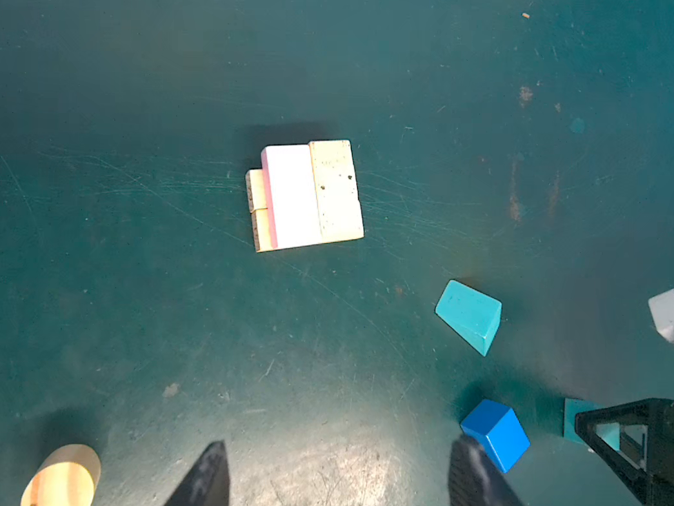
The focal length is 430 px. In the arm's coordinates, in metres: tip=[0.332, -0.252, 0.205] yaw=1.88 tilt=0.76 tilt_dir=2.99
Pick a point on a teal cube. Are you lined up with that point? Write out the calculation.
Teal cube: at (470, 310)
Spot straight below the gripper: (214, 351)
Gap right in the image ≈ 0.184 m
Gap up in the image ≈ 0.020 m
Image right, in the arm's axes = (cos(yaw), sin(yaw)) = (cos(1.88), sin(1.88)) = (-0.304, 0.953)
Image up, in the arm's axes = (-sin(yaw), cos(yaw)) = (-0.953, -0.304)
Move = gap right × image right + gap up × image up = 0.184 × (-0.304, 0.953) + 0.020 × (-0.953, -0.304) = (-0.075, 0.169) m
New position = tip + move = (0.332, -0.252) + (-0.075, 0.169) = (0.257, -0.083) m
Distance to move = √((-0.075)² + 0.169²) = 0.185 m
Lined up (within 0.02 m)? 0.185 ≥ 0.02, so no
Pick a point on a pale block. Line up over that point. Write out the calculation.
Pale block: at (341, 224)
Spot straight below the gripper: (214, 351)
Gap right in the image ≈ 0.072 m
Gap up in the image ≈ 0.074 m
Image right, in the arm's axes = (cos(yaw), sin(yaw)) = (cos(1.88), sin(1.88)) = (-0.304, 0.953)
Image up, in the arm's axes = (-sin(yaw), cos(yaw)) = (-0.953, -0.304)
Move = gap right × image right + gap up × image up = 0.072 × (-0.304, 0.953) + 0.074 × (-0.953, -0.304) = (-0.092, 0.046) m
New position = tip + move = (0.332, -0.252) + (-0.092, 0.046) = (0.240, -0.206) m
Distance to move = √((-0.092)² + 0.046²) = 0.103 m
Already lined up (within 0.02 m)? 0.103 ≥ 0.02, so no
